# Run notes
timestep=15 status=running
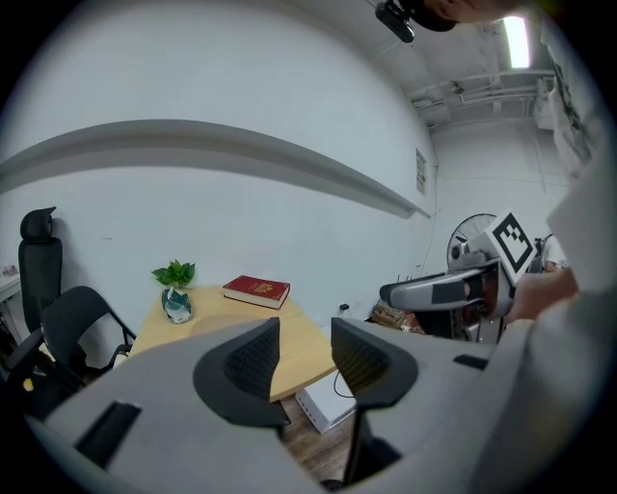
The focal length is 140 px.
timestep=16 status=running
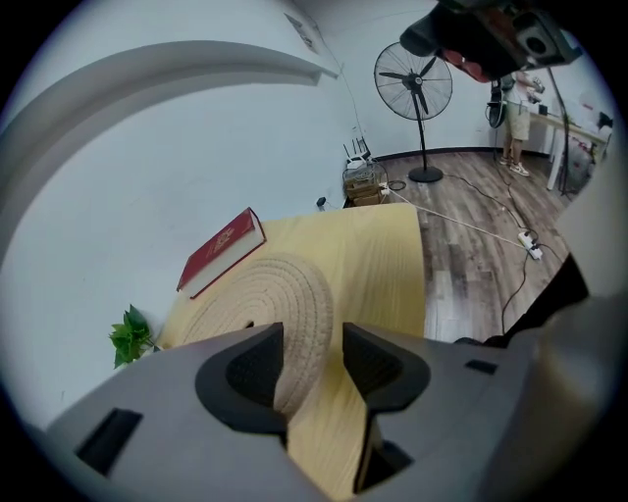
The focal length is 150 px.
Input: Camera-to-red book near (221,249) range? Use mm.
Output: That's 326 mm.
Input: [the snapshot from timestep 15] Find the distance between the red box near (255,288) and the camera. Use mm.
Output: 643 mm from the camera.
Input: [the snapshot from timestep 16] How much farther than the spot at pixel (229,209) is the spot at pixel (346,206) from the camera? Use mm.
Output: My estimate is 1069 mm.
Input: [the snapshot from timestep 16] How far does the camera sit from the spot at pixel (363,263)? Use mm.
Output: About 202 mm from the camera.
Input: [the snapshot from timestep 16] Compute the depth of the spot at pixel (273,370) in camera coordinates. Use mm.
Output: 70 mm, roughly.
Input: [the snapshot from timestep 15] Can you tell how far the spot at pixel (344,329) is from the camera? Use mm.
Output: 95 mm from the camera.
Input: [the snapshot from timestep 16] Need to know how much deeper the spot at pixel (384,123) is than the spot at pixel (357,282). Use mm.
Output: By about 1533 mm.
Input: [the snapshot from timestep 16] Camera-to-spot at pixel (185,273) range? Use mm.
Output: 346 mm from the camera.
